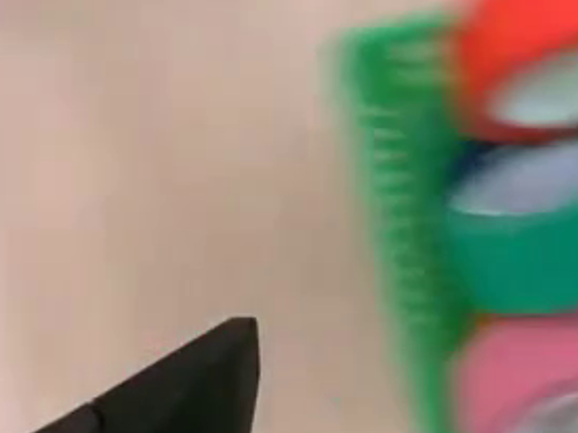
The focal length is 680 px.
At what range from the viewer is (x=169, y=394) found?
0.078m

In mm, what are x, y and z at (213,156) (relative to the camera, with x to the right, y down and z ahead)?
(-26, -21, 249)

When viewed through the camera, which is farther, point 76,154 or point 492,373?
point 76,154

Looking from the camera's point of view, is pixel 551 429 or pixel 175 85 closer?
pixel 551 429

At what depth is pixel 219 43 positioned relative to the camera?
0.245m

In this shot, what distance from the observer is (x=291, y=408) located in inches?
9.84

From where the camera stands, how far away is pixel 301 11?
0.239m

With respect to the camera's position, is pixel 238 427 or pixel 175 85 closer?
pixel 238 427

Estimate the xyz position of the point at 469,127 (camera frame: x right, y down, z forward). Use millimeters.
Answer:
(50, -25, 185)

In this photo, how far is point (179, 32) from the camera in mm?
248

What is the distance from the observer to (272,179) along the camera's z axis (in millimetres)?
245

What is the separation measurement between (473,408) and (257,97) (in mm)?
129

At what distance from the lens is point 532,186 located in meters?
0.178

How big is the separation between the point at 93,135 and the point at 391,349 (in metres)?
0.132

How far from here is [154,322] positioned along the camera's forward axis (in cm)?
25.7

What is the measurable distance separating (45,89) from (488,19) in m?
0.165

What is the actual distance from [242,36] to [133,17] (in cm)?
4.0

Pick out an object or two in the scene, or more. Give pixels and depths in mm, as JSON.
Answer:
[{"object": "green roll", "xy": [555, 219], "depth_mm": 166}, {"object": "red-orange roll", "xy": [574, 38], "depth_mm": 153}, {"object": "pink roll", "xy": [545, 410], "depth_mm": 178}]
